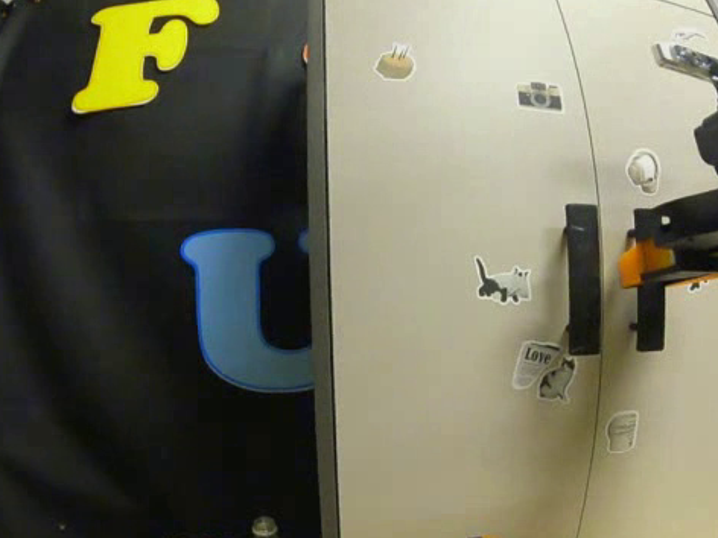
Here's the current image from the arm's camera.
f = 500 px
The spot at pixel (152, 432) or the spot at pixel (642, 81): which one is nearer the camera? Return JSON. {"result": "spot at pixel (642, 81)"}
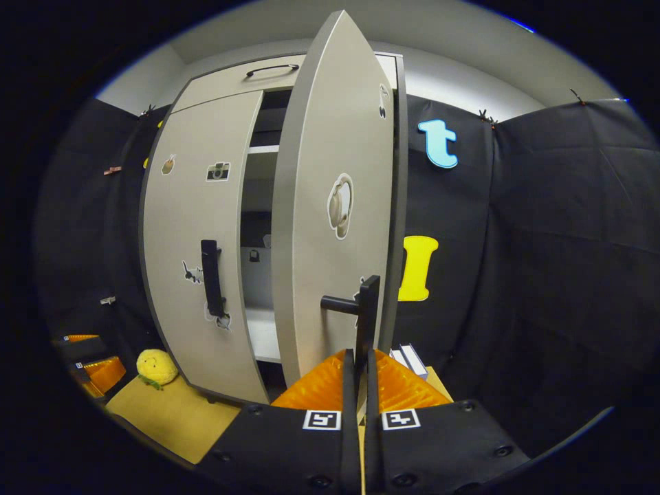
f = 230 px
The spot at pixel (267, 232) or the spot at pixel (434, 347): which one is nearer the camera? Return JSON. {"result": "spot at pixel (267, 232)"}
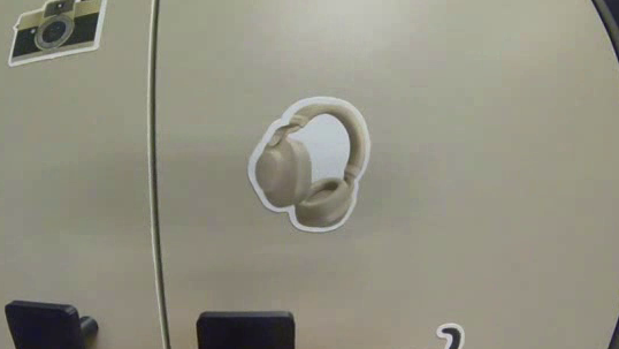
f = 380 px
The spot at pixel (511, 52) or the spot at pixel (39, 118): which one is nearer the camera? Return JSON. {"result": "spot at pixel (39, 118)"}
